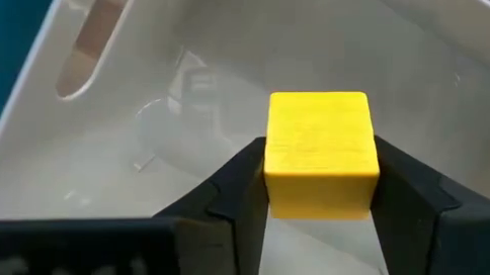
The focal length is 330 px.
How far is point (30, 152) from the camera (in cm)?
10.7
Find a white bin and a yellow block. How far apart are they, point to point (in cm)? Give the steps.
White bin: at (284, 2), depth ~ 16.5 cm
Yellow block: at (321, 162), depth ~ 8.6 cm
Gap across the image ~ 6.5 cm
Depth gap = 16.5 - 8.6 = 7.9 cm
Distance = sqrt(gap across the image**2 + depth gap**2) = sqrt(6.5**2 + 7.9**2) = 10.2 cm
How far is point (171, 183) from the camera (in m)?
0.186
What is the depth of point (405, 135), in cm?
17.9
